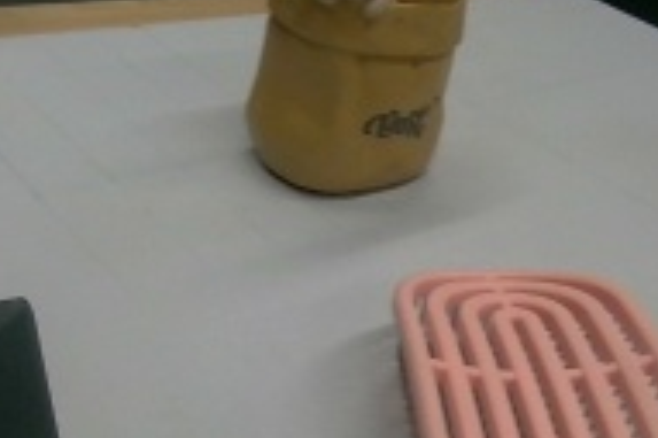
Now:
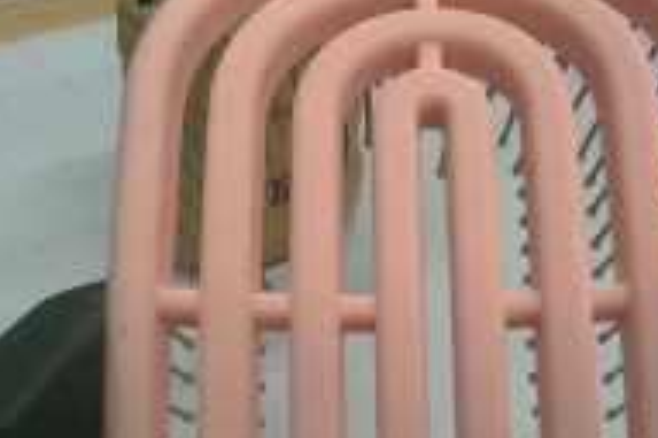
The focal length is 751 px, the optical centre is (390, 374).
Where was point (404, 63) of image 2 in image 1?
moved
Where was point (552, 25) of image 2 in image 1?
moved
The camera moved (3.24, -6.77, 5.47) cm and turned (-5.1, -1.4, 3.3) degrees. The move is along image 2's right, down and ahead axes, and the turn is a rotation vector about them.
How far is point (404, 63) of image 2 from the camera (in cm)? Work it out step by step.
In image 1: it moved, so can't triangulate
Depth ≈ 8.9 cm
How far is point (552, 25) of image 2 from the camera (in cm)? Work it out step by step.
In image 1: it moved, so can't triangulate
Depth ≈ 8.8 cm
